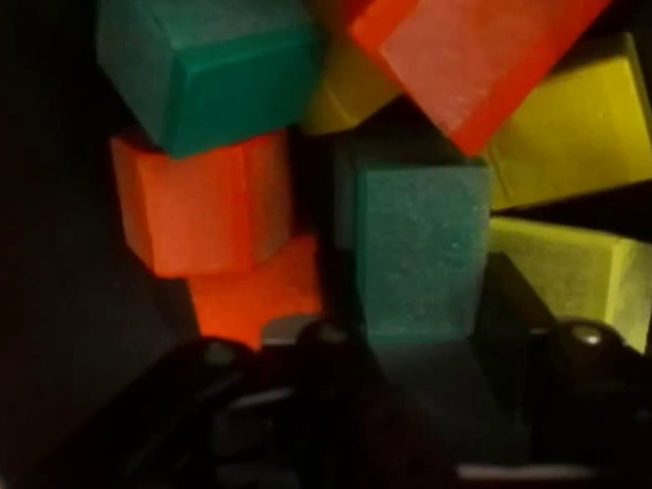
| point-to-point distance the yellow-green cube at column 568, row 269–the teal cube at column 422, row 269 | 3cm |
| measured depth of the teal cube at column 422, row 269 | 16cm |
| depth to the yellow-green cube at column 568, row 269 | 17cm |
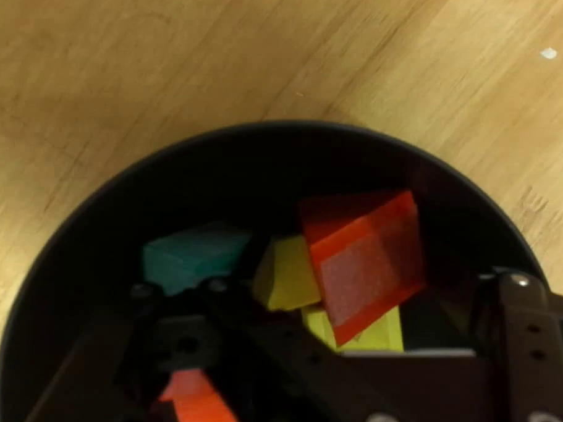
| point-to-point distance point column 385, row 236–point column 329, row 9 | 10cm |
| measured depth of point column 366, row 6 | 18cm |
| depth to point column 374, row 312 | 15cm |
